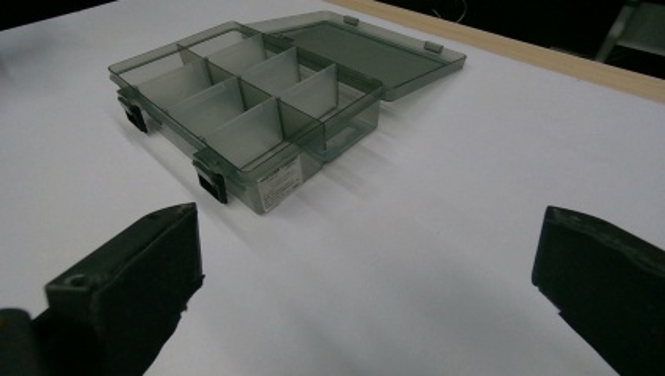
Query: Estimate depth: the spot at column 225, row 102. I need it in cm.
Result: 27.4 centimetres
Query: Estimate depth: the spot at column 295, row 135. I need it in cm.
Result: 25.8 centimetres
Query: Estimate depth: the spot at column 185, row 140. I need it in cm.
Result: 23.2 centimetres
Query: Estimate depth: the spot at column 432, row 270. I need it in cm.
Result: 19.4 centimetres
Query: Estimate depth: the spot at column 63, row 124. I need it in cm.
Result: 30.9 centimetres
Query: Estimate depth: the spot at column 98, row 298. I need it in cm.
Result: 5.4 centimetres
